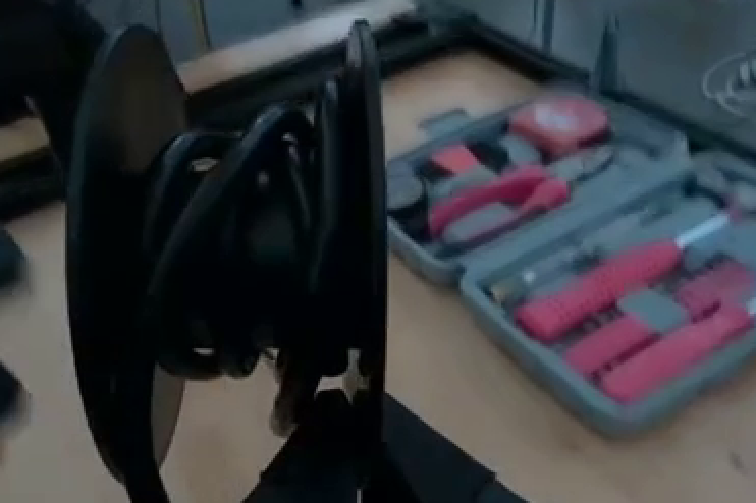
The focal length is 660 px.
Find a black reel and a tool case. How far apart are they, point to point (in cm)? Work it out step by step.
Black reel: pixel (229, 249), depth ≈ 10.2 cm
Tool case: pixel (744, 269), depth ≈ 35.1 cm
Offset in the image plane ≈ 25.1 cm
Depth offset = 35.1 − 10.2 = 24.9 cm
Distance = √(offset in the image plane² + depth offset²) = √(25.1² + 24.9²) = 35.4 cm
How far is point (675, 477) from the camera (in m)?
0.294
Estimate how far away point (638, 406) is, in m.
0.297
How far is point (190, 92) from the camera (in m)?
0.623
